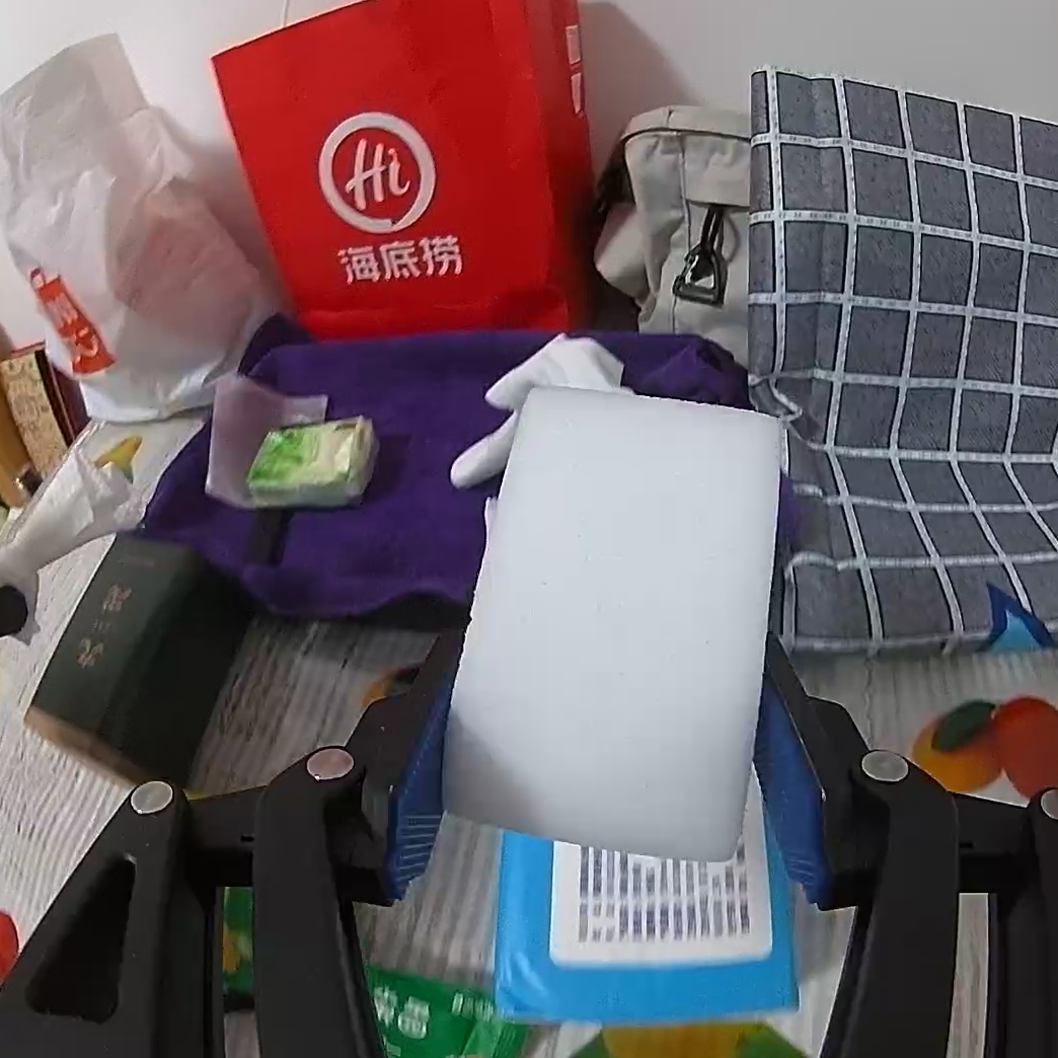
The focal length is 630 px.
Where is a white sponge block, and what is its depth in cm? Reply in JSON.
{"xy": [608, 681], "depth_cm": 9.3}
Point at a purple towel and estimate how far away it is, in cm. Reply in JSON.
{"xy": [411, 544], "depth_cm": 32.3}
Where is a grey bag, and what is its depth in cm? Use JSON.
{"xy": [671, 246], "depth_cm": 38.3}
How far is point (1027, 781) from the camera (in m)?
0.21
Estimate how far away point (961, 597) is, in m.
0.25
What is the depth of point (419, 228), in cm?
37.2
